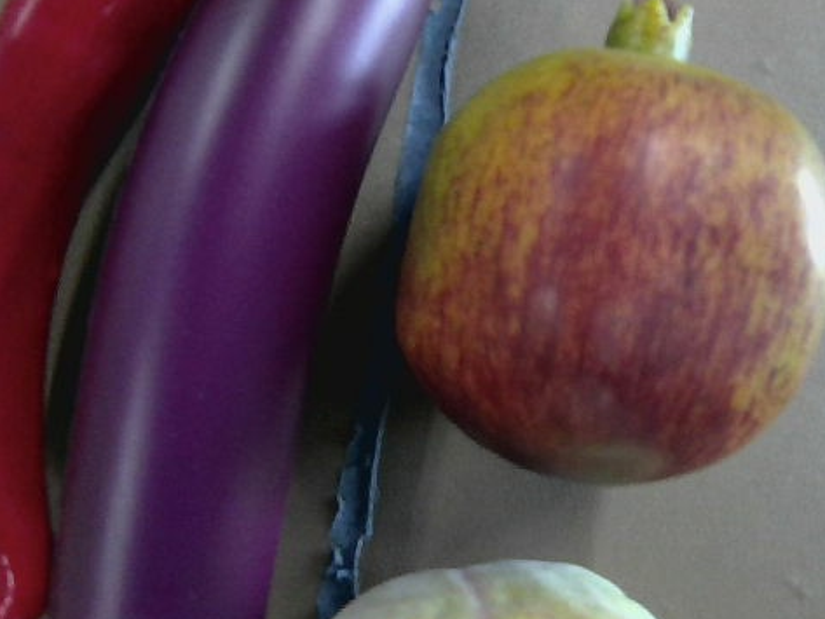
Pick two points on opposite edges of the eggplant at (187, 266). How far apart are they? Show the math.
True size ≈ 4.1 cm
Endpoints: (106, 245), (327, 302)
Size in the image = √((327 − 106)² + (302 − 245)²) = 228 px
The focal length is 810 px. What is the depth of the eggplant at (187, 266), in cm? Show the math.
Distance from the camera = focal length × true size ÷ size in the image = 810 × 4.1 ÷ 228 = 14.6 cm
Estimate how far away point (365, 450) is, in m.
0.18
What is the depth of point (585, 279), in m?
0.11
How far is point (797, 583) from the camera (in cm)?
19.3
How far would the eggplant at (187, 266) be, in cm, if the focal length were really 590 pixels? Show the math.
Distance from the camera = focal length × true size ÷ size in the image = 590 × 4.1 ÷ 228 = 10.6 cm
